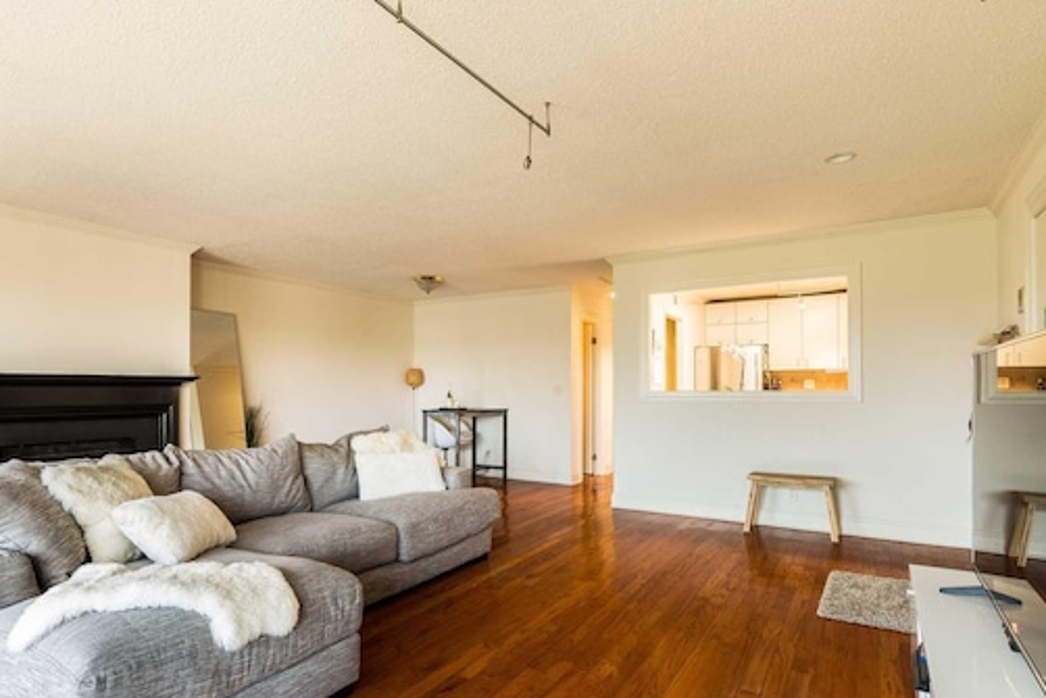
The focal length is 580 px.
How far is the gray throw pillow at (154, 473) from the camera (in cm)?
294.3
